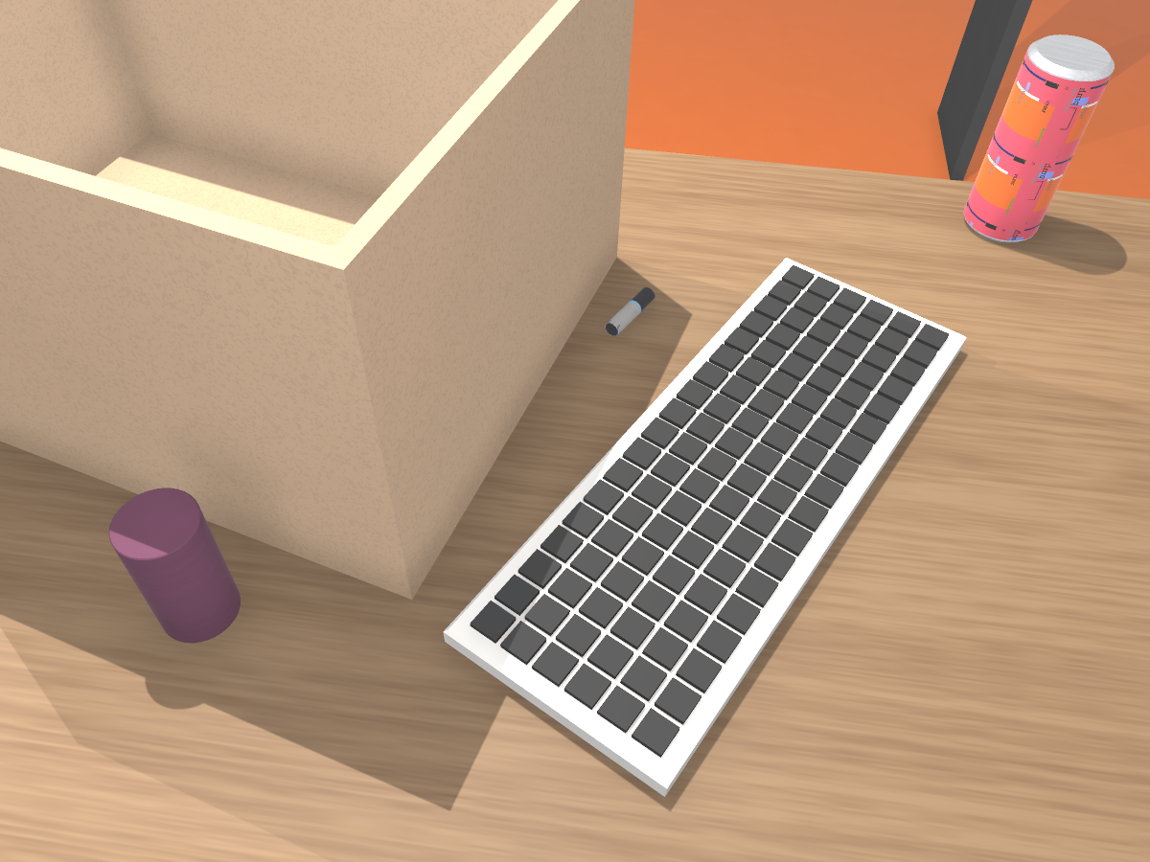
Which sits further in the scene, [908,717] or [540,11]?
[540,11]

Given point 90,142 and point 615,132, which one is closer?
point 615,132

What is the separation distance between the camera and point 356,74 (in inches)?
25.33

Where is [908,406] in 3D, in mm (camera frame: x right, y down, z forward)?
(198, -15, 576)

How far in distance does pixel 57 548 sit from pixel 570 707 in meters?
0.290

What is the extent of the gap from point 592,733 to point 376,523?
13.9cm

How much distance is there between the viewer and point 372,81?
2.109ft

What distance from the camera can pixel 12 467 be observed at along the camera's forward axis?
550mm

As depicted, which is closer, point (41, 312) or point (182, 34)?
point (41, 312)

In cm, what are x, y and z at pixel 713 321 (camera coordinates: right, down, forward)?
(9.2, -7.3, 64.1)

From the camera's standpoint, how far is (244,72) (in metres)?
0.680

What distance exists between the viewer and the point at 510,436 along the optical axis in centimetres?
57.3

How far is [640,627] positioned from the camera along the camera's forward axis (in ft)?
1.552

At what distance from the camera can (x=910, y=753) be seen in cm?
45.2

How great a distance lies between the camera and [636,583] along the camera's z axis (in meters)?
0.489

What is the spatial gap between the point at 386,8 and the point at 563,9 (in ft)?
0.621

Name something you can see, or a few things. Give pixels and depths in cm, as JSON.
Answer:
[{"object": "battery", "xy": [630, 311], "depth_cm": 63.1}, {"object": "cylinder", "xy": [175, 563], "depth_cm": 43.2}]

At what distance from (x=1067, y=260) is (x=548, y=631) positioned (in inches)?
18.79
